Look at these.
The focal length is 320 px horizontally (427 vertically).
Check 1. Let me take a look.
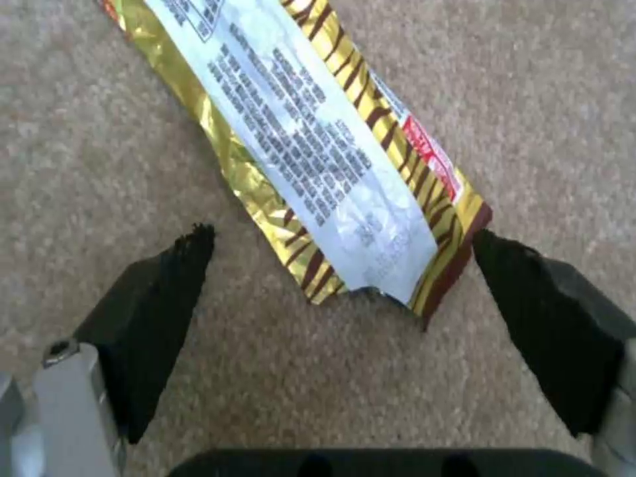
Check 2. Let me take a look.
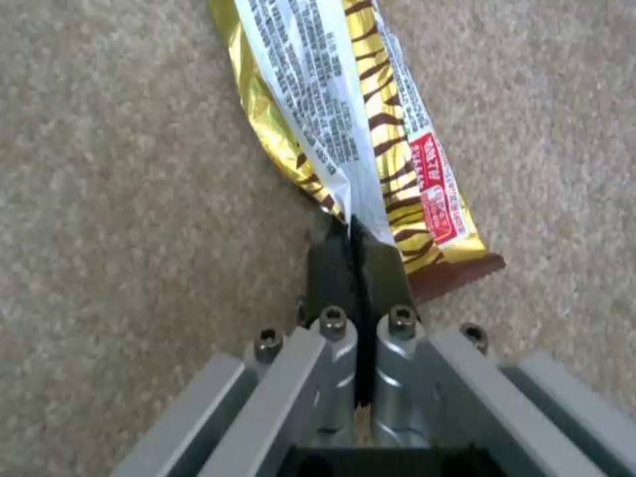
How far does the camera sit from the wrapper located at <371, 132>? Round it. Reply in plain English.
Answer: The depth is 11 cm.
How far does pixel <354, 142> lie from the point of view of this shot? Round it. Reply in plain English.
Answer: About 11 cm from the camera.
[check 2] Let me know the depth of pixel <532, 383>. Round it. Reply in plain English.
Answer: About 7 cm from the camera.
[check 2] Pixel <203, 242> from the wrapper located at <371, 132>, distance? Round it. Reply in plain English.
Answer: Just about 7 cm.
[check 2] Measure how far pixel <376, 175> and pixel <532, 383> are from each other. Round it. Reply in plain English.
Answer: It comes to 6 cm.
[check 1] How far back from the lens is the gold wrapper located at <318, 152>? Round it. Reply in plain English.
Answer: That's 11 cm.
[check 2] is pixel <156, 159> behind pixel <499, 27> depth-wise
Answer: no
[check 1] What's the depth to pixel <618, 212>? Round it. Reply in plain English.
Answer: 15 cm, roughly.
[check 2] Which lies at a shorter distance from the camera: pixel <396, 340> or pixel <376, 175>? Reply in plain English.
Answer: Should be pixel <396, 340>.
